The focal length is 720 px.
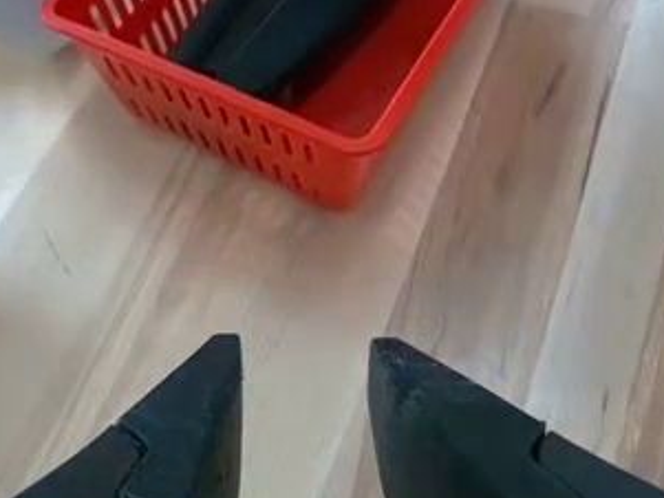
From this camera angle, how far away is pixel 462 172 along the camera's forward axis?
252mm

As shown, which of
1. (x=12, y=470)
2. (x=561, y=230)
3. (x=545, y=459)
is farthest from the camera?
(x=561, y=230)

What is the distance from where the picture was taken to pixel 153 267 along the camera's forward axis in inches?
9.13

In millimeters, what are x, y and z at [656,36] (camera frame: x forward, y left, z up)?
(283, -120, 79)

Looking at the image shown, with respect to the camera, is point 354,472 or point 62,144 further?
point 62,144

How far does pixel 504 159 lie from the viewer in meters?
0.255

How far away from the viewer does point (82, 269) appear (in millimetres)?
231

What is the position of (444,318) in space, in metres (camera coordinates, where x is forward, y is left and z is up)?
(0.225, -0.034, -0.021)

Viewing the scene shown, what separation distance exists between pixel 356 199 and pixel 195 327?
0.218 feet

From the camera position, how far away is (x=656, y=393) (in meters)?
0.216

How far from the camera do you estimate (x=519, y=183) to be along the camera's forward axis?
0.250 meters

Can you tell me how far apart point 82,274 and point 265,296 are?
62 mm

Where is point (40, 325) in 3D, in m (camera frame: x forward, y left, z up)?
(0.221, 0.094, -0.025)

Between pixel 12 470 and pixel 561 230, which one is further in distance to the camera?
pixel 561 230

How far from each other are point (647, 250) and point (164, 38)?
0.181m

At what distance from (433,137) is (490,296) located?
0.063 meters

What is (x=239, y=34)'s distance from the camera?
0.257 m

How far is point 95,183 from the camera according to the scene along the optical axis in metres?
0.248

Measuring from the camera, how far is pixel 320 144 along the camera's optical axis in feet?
0.660

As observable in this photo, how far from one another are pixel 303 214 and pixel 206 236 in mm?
34

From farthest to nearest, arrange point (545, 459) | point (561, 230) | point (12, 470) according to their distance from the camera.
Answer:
point (561, 230) > point (12, 470) > point (545, 459)

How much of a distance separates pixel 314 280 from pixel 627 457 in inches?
4.00

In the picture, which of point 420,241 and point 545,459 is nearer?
point 545,459
